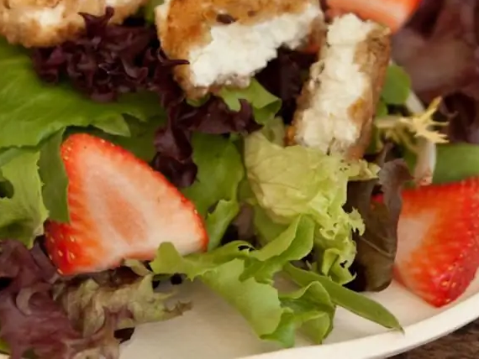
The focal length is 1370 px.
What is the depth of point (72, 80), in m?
0.37
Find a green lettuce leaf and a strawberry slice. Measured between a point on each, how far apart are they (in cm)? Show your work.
Green lettuce leaf: at (260, 291), depth ≈ 33.7 cm
Strawberry slice: at (117, 210), depth ≈ 34.9 cm
Difference across the image ≈ 4.1 cm
Depth difference = 34.9 - 33.7 = 1.2 cm
Total distance = √(difference across the image² + depth difference²) = √(4.1² + 1.2²) = 4.3 cm
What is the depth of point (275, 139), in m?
0.37
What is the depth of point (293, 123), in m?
0.37
